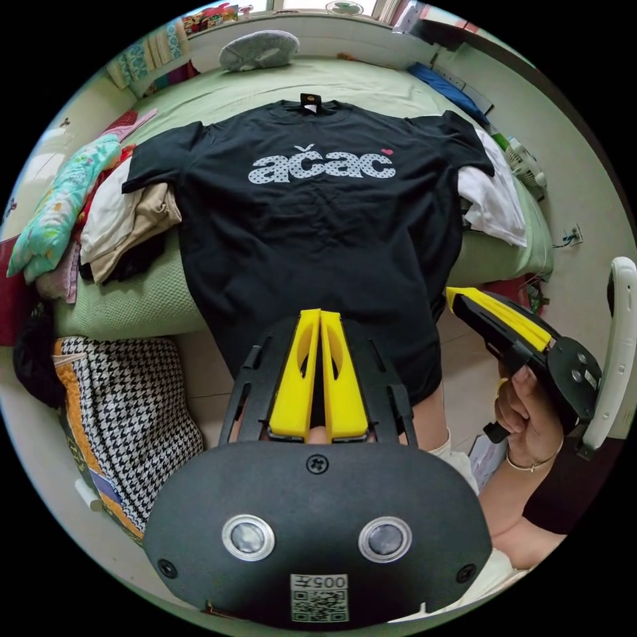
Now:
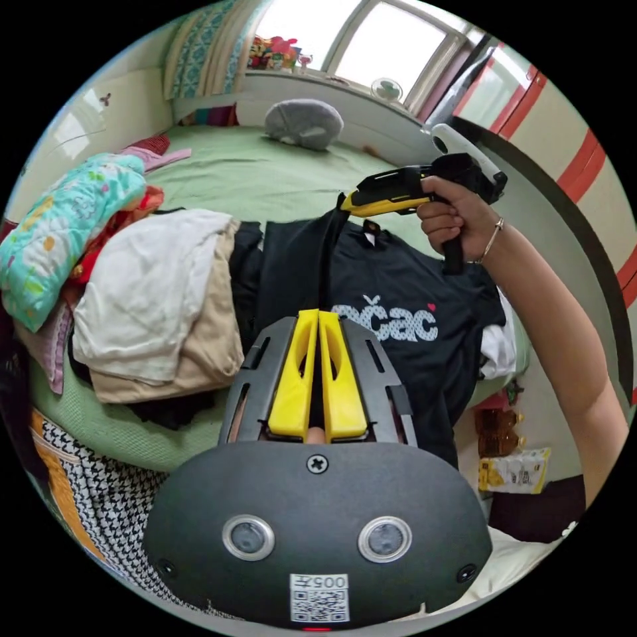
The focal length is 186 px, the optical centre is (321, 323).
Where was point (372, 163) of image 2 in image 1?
[346, 65]
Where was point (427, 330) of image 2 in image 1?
[379, 169]
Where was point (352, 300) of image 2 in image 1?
[281, 151]
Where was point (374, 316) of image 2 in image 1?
[306, 159]
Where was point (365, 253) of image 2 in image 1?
[304, 119]
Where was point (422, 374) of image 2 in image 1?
[366, 204]
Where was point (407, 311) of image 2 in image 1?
[350, 154]
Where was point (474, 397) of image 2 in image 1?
[466, 260]
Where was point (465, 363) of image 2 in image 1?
[439, 207]
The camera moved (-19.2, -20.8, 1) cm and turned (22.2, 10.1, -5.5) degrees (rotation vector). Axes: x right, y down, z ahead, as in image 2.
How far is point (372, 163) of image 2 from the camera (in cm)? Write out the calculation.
In image 1: (346, 65)
Lens distortion: too large to triangulate
Depth by eye ~ 100.8 cm
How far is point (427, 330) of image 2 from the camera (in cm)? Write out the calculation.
In image 1: (379, 169)
Lens distortion: too large to triangulate
Depth by eye ~ 44.9 cm
